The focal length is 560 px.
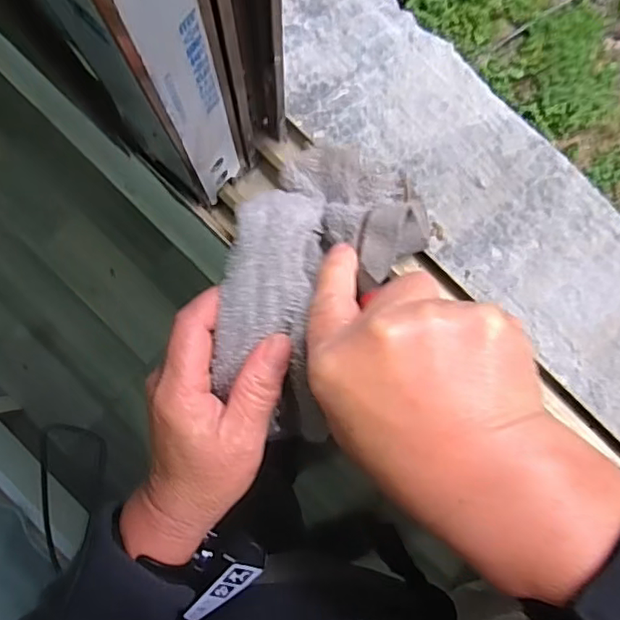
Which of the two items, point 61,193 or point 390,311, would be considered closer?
point 390,311

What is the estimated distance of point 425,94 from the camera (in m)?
0.36

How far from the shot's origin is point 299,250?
0.934 ft

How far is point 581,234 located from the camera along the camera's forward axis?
1.178ft

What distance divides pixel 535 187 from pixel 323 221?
0.13 meters

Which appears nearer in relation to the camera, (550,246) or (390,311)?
(390,311)

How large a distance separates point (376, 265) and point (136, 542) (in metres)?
0.19

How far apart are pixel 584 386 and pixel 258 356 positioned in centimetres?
19.5

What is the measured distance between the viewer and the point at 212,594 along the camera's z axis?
0.32 meters

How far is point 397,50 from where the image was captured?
0.36 m

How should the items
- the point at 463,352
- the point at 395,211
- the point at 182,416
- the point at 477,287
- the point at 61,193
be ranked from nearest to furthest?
the point at 463,352, the point at 182,416, the point at 395,211, the point at 477,287, the point at 61,193

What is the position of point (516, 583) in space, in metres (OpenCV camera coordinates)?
(0.074, 0.100, 0.205)

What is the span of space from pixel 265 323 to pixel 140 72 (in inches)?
5.19

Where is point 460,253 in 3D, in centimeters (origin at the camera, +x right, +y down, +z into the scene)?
(8.2, -2.8, 35.4)

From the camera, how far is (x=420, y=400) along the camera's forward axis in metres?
0.22

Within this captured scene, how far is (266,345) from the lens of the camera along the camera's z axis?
274 millimetres

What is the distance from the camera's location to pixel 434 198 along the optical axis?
0.36 metres

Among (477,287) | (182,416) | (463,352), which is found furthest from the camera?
(477,287)

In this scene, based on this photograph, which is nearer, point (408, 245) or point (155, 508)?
point (155, 508)

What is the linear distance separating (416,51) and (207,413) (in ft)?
0.78

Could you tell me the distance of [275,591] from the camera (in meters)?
0.41

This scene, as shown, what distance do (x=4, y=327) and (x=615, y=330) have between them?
1.28 meters

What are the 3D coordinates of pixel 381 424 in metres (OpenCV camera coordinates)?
(0.027, 0.046, 0.224)
